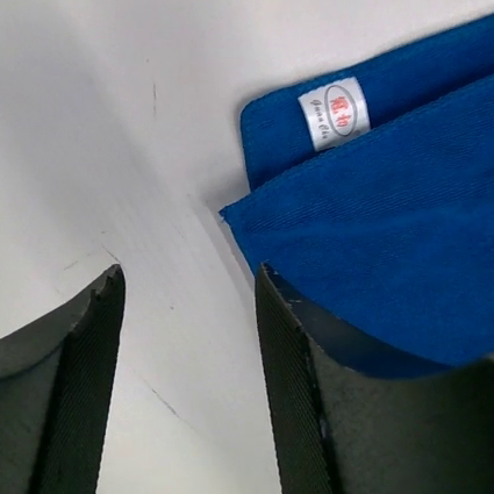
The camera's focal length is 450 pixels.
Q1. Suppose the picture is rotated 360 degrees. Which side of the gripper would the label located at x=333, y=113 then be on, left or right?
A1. Right.

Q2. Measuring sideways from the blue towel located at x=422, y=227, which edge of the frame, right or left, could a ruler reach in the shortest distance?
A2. Right.

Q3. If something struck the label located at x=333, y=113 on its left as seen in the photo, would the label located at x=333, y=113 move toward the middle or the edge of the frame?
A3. The edge.

